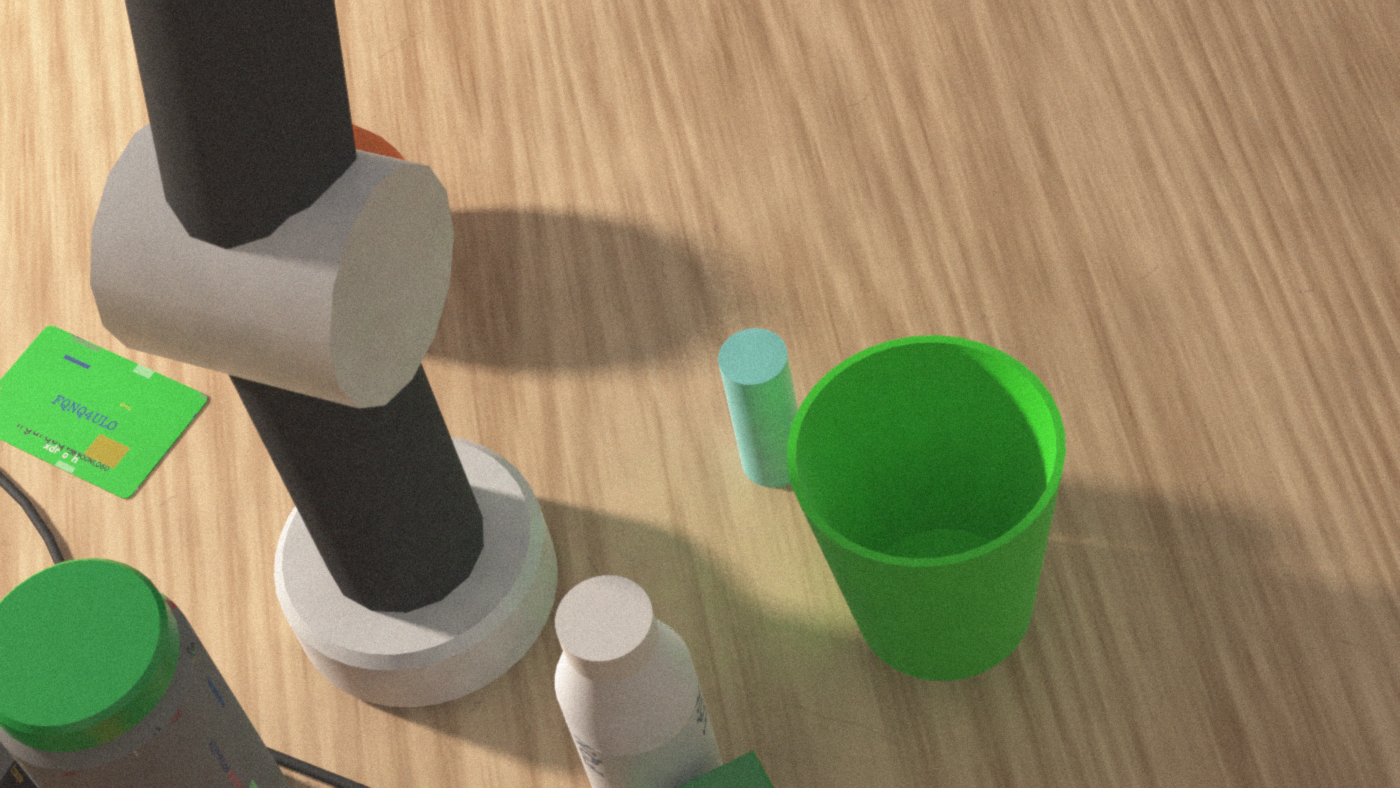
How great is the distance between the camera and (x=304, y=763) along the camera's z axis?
0.858 meters

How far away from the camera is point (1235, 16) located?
1.003 m

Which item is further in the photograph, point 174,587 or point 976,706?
point 174,587

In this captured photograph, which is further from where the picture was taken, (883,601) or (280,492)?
(280,492)

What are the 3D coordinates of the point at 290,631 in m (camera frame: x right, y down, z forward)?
(-0.150, 0.087, 0.895)

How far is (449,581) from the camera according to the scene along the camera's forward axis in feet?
2.784

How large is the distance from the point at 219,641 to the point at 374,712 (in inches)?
2.76

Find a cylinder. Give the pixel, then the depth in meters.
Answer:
(759, 402), 0.857 meters

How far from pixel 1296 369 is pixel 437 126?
37.1 cm

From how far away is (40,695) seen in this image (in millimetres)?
724

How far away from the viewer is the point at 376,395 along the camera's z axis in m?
0.728

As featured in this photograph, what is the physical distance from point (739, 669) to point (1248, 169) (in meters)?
0.290

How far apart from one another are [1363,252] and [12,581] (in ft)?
1.732

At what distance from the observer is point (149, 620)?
0.734 metres

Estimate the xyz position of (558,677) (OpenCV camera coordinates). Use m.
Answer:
(-0.044, 0.089, 0.765)

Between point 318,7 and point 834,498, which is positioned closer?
point 318,7

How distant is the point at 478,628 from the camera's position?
844 mm

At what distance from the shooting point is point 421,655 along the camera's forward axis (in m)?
0.842

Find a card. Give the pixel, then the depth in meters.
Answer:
[93,411], 0.967 meters
